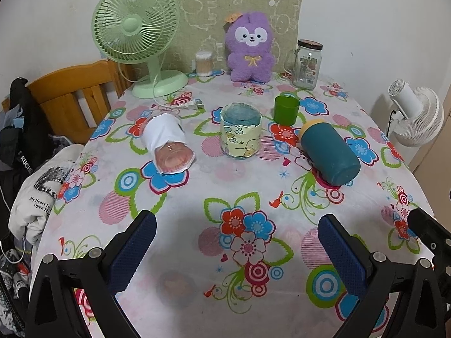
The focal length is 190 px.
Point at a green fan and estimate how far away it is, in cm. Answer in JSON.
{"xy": [136, 18], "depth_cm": 29.0}
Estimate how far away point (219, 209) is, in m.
0.248
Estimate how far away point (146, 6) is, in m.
0.283
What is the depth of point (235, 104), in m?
0.304
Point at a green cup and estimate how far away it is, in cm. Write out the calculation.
Location: (285, 105)
Edges: (274, 109), (298, 111)
Size in the image = sqrt((298 - 274)^2 + (111 - 109)^2) = 24 px
Physical size ≈ 4.8 cm
Distance from the camera = focal length * physical size / size in the image = 190 * 4.8 / 24 = 38.0 cm
